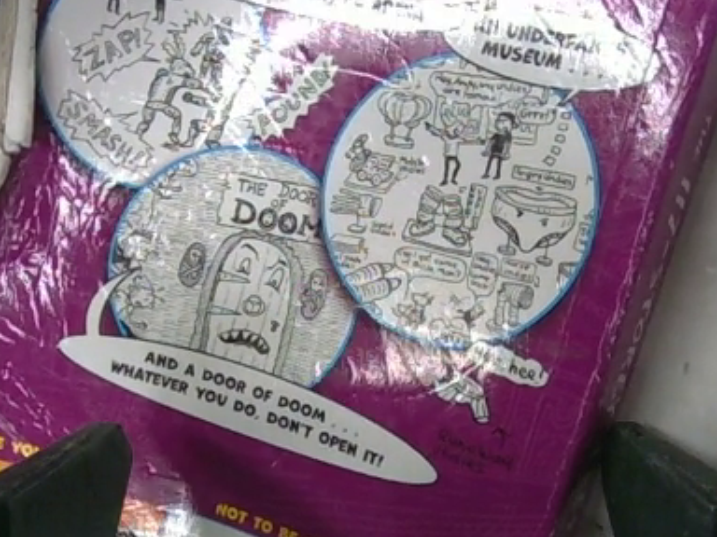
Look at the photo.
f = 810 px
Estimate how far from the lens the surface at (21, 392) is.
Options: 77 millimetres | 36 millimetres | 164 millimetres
164 millimetres

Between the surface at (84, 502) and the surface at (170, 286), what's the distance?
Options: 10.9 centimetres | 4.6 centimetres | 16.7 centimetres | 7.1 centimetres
4.6 centimetres

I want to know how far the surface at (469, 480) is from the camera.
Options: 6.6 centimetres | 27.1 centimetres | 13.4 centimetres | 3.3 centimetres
13.4 centimetres

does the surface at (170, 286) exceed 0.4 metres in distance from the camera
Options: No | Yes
No

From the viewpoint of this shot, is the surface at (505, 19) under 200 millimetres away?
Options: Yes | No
Yes

